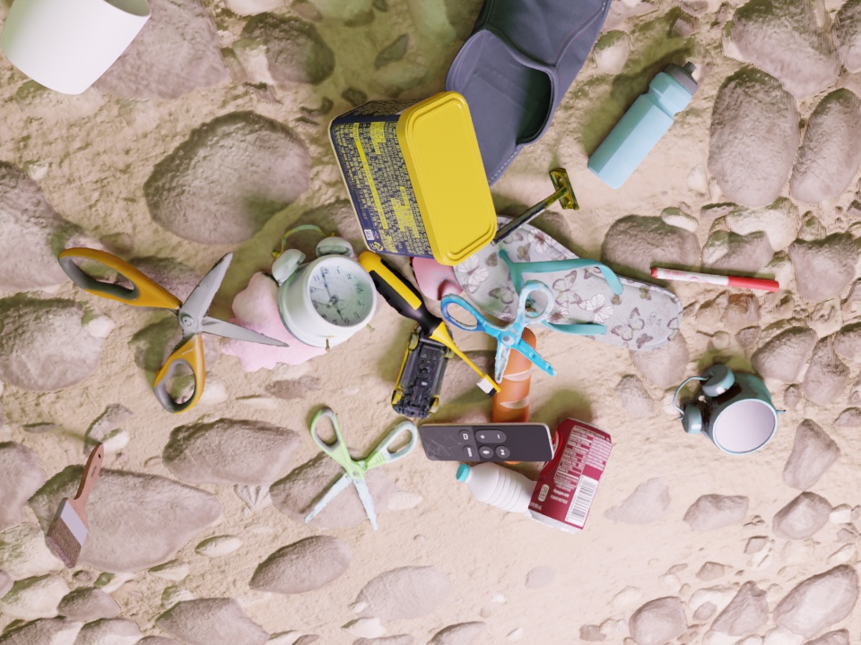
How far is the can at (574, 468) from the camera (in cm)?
89.0
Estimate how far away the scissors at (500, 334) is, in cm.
79.6
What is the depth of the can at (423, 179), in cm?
71.1
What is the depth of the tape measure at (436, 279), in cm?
80.6
